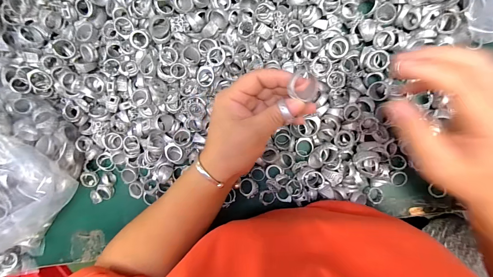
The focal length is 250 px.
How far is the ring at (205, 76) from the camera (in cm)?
32.6
